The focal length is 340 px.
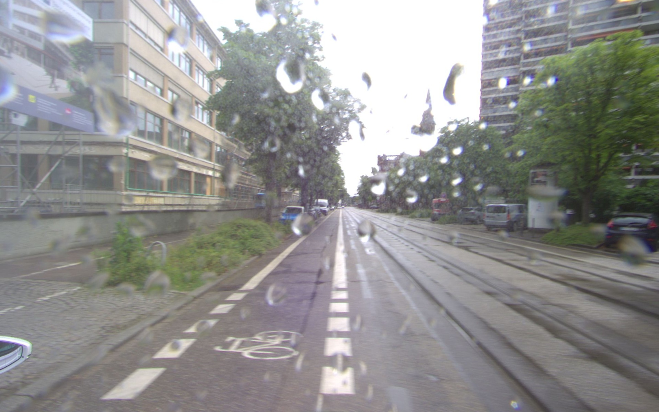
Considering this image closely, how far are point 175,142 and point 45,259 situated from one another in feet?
94.0

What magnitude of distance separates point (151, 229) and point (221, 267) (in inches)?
282

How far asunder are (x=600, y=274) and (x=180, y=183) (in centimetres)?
3463

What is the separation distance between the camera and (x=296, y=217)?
22656mm

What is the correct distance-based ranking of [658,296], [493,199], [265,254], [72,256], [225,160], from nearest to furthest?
[658,296]
[72,256]
[265,254]
[493,199]
[225,160]

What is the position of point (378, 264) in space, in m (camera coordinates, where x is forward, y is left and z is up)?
(8.72, -1.25, -1.30)

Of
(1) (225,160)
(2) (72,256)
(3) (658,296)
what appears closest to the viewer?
(3) (658,296)

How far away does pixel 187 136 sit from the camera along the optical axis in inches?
1416

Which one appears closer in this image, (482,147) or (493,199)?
(482,147)

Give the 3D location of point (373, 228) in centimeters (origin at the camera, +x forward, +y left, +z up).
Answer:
(2370, -306, -107)

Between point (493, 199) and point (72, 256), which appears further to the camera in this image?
point (493, 199)

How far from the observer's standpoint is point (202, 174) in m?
41.3

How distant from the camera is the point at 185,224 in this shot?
15927 millimetres

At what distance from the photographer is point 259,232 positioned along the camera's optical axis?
37.9ft

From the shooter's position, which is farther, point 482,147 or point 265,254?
point 482,147

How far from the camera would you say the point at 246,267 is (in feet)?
27.8

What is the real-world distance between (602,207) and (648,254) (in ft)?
41.4

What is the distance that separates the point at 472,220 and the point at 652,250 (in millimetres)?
16811

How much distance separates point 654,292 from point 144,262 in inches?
382

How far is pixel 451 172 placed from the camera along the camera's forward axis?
109ft

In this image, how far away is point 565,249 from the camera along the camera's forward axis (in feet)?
46.7

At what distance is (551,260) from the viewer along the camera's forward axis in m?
10.3

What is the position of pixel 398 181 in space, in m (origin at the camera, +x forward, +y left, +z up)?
(72.77, -14.86, 6.36)
